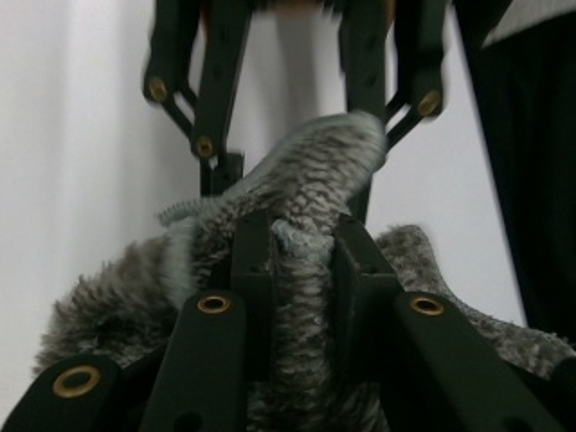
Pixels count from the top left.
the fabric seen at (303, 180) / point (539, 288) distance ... 236 millimetres.
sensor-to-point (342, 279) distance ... 85 millimetres.
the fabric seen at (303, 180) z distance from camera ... 98 millimetres.
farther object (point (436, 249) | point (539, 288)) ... Point (539, 288).
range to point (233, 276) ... 75 millimetres.
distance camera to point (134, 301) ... 98 millimetres.
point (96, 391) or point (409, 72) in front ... Point (96, 391).
